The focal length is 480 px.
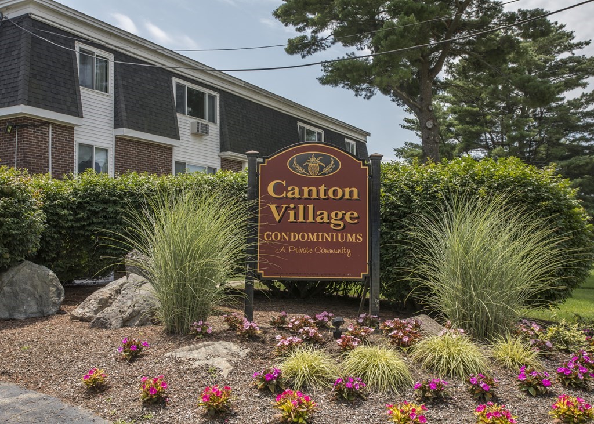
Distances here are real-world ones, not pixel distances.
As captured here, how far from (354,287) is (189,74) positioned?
1146 cm

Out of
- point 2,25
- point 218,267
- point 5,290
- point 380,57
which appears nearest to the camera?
point 218,267

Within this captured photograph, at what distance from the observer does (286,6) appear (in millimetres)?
17109

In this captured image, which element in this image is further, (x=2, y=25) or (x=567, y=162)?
(x=567, y=162)

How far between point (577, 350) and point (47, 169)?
12008 mm

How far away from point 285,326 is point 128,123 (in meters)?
10.8

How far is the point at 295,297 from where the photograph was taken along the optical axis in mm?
7980

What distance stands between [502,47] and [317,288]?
1282 centimetres

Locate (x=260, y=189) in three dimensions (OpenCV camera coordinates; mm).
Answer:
(-449, -280, 5941)

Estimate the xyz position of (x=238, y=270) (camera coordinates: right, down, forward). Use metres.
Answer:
(-0.86, 0.87, 7.10)

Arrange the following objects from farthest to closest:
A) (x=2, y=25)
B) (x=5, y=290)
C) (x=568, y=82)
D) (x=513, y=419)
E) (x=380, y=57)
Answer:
(x=568, y=82) > (x=380, y=57) > (x=2, y=25) > (x=5, y=290) > (x=513, y=419)

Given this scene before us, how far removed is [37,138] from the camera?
1202 centimetres

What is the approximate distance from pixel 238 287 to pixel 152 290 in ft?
6.91

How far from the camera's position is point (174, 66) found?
52.7ft

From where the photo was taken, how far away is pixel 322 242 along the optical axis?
5.97 meters

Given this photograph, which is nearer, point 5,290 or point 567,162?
point 5,290

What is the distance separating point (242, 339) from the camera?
4844mm

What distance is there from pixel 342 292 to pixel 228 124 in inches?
454

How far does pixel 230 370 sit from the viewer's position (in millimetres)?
4051

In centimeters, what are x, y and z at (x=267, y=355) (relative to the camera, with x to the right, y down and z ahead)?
(-27, 134, 448)

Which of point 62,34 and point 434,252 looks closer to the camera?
point 434,252

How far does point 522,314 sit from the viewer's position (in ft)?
16.8

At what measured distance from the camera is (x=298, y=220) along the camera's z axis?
5.95 metres
